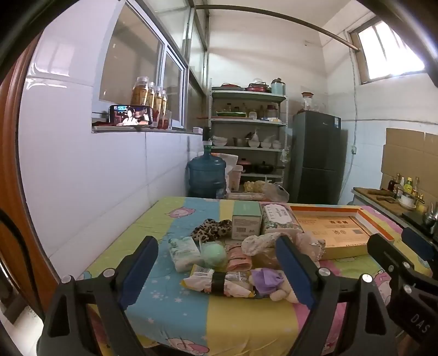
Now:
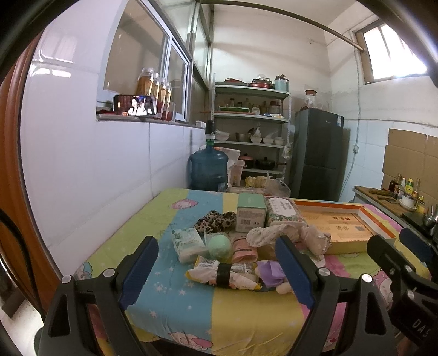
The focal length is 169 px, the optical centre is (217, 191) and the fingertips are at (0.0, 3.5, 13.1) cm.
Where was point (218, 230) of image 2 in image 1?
[214, 238]
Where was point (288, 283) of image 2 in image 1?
[283, 288]
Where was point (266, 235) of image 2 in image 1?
[260, 243]
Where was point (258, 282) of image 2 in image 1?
[252, 290]
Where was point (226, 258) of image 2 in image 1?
[221, 266]
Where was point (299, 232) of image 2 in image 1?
[294, 239]
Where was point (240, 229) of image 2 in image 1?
[236, 237]
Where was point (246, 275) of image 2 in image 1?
[240, 283]
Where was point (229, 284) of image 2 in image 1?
[224, 292]
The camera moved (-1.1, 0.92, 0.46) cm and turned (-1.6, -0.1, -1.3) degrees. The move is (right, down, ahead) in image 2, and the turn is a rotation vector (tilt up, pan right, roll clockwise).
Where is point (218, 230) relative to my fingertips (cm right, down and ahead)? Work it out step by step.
In image 1: (214, 238)
Lens distortion: small
With the camera's turn undone = (214, 238) rotated by (1.6, 0.1, 1.3) degrees = (213, 233)
Parallax in x = 213 - 218 = -5 px, too small to triangulate
Estimated depth: about 36.0 cm
Right of the camera: about 0.2 cm
Down from the camera: about 8.5 cm
From the fingertips = (right, down, depth) - fingertips = (0.2, 8.5, 36.0) - (0.0, 3.5, 13.1) = (0.2, 5.0, 22.9) cm
Between the fingers? no
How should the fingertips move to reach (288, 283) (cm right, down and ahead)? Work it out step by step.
In image 1: (283, 288)
Lens distortion: too large to triangulate
Estimated depth: about 20.1 cm
Right of the camera: about 10.2 cm
Down from the camera: about 13.3 cm
From the fingertips = (right, down, depth) - fingertips = (10.2, 13.3, 20.1) - (0.0, 3.5, 13.1) = (10.2, 9.8, 7.0) cm
Between the fingers? no
